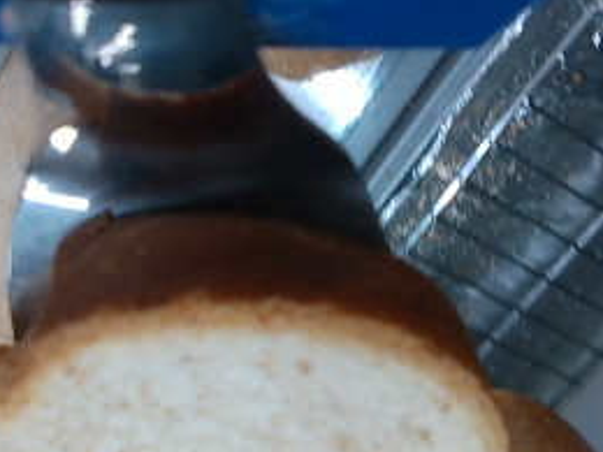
Looking at this photo, what's the depth of the surface at 402,110 in inches? Leave out the unit. -> 12.1
Give me the range from the camera to the surface at 548,369. Use inches. Leave out the unit. -> 14.0
Tell me the distance between the surface at 402,110 and the surface at 344,130. Use inches. Leave out the unit. -> 1.3
please estimate depth for the surface at 455,226
Use inches. Leave out the unit. -> 12.2
How far from the camera would you say the surface at 583,161 is in inches? Leave out the unit. -> 11.8
Between the surface at 548,135 and the surface at 541,390, which is further from where the shot was taken? -> surface at 541,390
